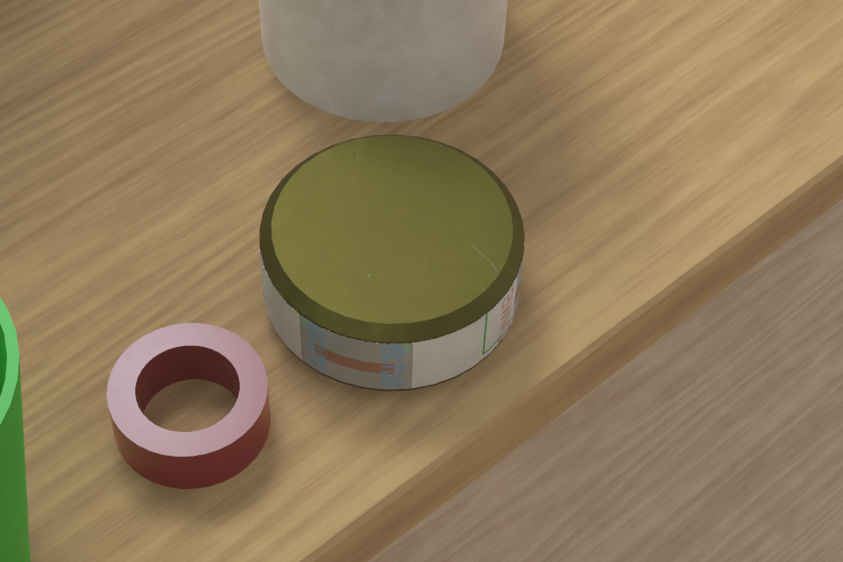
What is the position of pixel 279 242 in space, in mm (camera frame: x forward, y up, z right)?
(559, 12, -45)

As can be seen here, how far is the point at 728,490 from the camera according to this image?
139.5cm

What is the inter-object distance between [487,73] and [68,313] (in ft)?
0.58

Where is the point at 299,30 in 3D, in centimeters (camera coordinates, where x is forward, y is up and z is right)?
(61.6, 8.7, -4.3)

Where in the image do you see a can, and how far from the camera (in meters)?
[391, 262], 0.555 meters

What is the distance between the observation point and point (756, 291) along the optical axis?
1.51 m

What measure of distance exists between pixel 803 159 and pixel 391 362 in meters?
0.18

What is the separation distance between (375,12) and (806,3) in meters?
0.18

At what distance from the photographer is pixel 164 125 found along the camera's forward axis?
0.63 m

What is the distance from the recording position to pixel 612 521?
1375 millimetres

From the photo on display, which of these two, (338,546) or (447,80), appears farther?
(447,80)

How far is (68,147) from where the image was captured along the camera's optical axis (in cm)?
62.7

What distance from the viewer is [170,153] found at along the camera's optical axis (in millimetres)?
626

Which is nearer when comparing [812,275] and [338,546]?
[338,546]

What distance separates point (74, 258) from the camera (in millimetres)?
597

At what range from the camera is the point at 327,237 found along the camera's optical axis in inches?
22.06

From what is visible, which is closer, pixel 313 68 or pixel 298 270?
pixel 298 270

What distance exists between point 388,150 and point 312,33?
0.191ft
